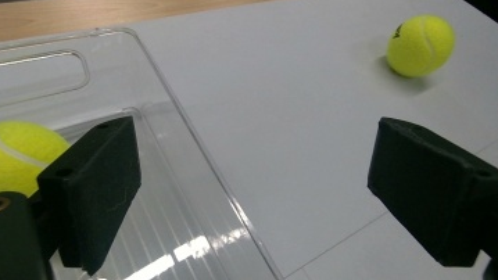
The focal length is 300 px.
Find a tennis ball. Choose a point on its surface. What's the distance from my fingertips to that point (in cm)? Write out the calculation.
Where the fingertips would meet: pixel (249, 147), depth ≈ 10.8 cm
Tennis ball: pixel (421, 46), depth ≈ 32.1 cm
Forward = object depth - fingertip depth = 32.1 - 10.8 = 21.3 cm
Right of the fingertips ≈ 19.4 cm
Down from the fingertips ≈ -11.9 cm
Total distance = √(forward² + right² + down²) = √(21.3² + 19.4² + (-11.9)²) = 31.2 cm
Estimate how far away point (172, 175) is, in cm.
23.0
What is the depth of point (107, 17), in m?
0.357
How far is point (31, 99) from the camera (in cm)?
24.5
